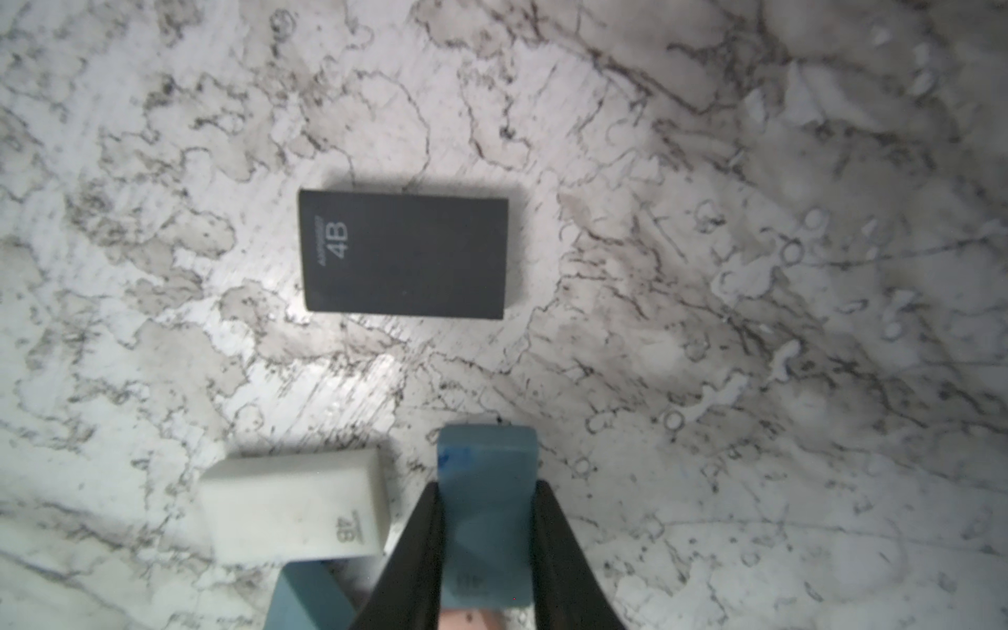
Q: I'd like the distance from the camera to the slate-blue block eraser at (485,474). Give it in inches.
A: Maybe 3.3 inches.
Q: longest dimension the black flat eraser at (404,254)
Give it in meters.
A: Probably 0.046 meters.
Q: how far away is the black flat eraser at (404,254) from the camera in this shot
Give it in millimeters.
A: About 80 millimeters.
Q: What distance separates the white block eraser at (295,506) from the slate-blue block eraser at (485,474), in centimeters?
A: It's about 5.3 centimeters.
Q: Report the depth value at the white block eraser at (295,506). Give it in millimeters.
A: I'd say 94 millimeters.
